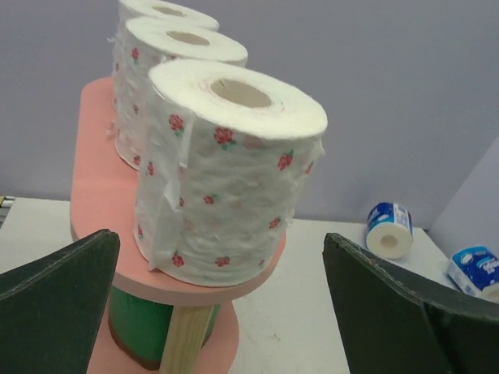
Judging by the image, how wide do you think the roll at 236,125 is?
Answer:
3.8 in
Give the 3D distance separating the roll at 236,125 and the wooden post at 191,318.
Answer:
6.0 in
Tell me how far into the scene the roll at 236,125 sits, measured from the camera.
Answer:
6.7 in
